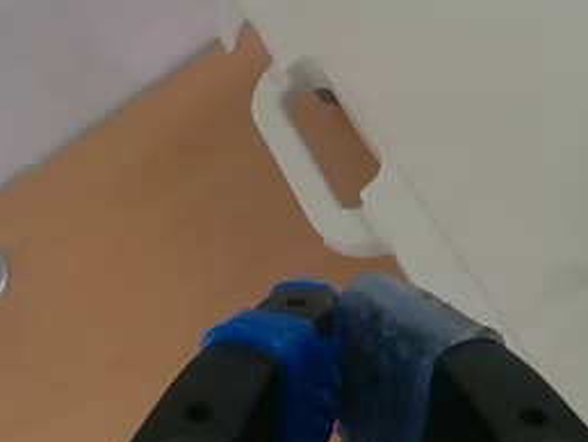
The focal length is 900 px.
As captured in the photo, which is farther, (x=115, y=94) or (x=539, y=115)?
(x=115, y=94)

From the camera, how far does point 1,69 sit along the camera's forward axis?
32.47 inches

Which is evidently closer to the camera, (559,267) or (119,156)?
(559,267)

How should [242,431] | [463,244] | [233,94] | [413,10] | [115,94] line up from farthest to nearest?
[115,94]
[233,94]
[413,10]
[463,244]
[242,431]

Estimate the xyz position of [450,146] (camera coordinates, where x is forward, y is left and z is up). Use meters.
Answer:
(0.418, -0.071, 0.033)

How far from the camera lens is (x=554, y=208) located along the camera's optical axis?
1.244ft

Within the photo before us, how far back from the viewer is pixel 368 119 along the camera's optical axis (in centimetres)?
44.7

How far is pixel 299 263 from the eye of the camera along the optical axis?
2.267 feet

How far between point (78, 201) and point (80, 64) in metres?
0.130

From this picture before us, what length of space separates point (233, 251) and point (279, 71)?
0.251 meters

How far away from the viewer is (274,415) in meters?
0.100

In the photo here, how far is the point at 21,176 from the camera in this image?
0.909 metres

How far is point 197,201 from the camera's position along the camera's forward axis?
0.774 meters

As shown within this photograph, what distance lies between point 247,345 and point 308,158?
0.366 metres

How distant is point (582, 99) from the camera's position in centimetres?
40.5

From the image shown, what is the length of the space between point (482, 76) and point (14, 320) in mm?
516

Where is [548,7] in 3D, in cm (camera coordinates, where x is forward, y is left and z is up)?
(44.2, -12.1, 10.1)
